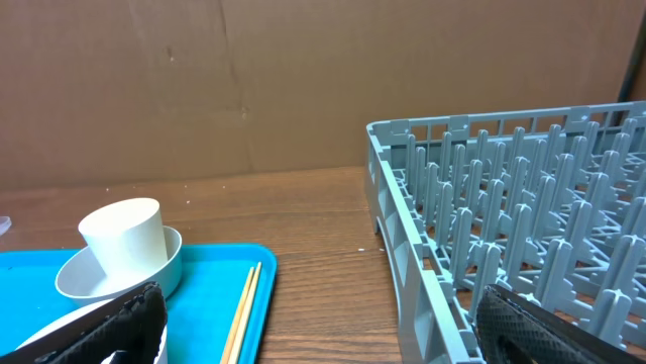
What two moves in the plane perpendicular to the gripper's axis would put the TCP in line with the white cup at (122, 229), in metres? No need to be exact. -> To line the gripper up with the white cup at (122, 229) in its own frame, it should move 0.19 meters to the left and 0.10 meters down.
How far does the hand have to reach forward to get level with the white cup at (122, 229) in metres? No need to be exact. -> To be level with the white cup at (122, 229), the gripper must still advance 0.20 meters.
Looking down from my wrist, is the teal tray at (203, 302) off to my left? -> Yes
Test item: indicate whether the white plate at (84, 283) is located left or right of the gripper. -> In the photo, the white plate at (84, 283) is found to the left of the gripper.
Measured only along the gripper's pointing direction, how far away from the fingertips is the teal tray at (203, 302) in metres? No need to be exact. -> The approach-axis offset between the TCP and the teal tray at (203, 302) is 0.19 meters.
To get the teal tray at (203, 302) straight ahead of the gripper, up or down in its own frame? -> In the end effector's frame, pointing straight at the teal tray at (203, 302) requires the gripper to move down.
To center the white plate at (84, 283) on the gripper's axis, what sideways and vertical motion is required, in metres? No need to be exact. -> To line the gripper up with the white plate at (84, 283) in its own frame, it should move 0.25 meters to the left and 0.17 meters down.
